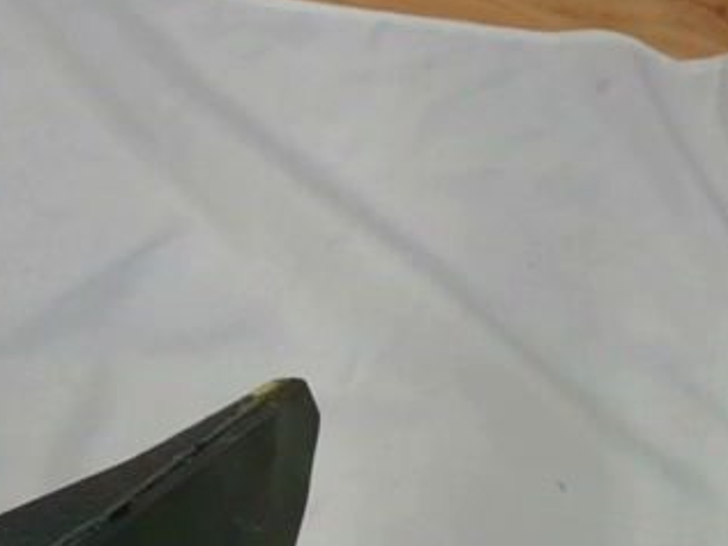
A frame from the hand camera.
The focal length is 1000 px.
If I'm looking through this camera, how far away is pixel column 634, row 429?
Depth: 44.8 centimetres.
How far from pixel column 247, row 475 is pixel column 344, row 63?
Somewhere around 44.8 centimetres.
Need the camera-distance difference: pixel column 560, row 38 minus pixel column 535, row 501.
It's 12.8 centimetres deeper.
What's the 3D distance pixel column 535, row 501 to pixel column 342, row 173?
About 19.2 centimetres.
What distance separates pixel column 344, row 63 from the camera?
It's roughly 55.3 centimetres from the lens.
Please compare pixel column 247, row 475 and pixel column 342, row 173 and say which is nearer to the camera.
Pixel column 247, row 475 sits closer.
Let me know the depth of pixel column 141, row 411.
I'd say 45.9 centimetres.
